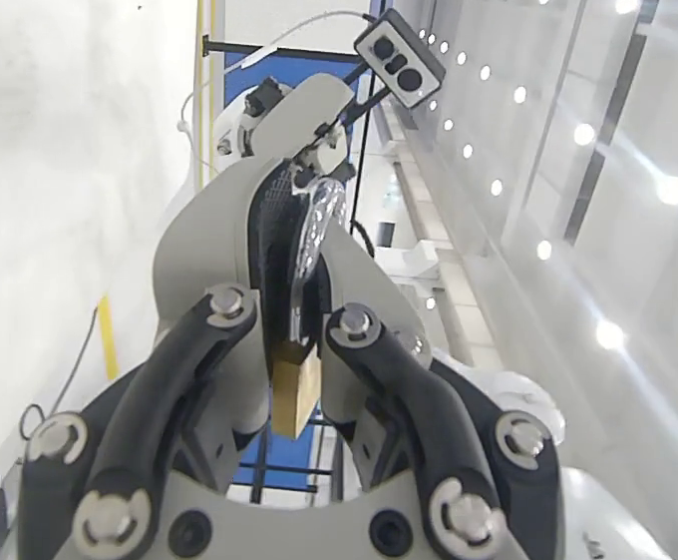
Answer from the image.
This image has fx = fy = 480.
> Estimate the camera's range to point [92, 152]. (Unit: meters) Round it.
0.4
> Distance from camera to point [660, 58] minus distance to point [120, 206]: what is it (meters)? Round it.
6.7
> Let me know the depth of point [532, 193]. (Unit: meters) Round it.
9.3
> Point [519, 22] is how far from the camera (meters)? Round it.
9.1
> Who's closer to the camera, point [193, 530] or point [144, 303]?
point [193, 530]
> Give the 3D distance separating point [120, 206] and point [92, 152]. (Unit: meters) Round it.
0.1
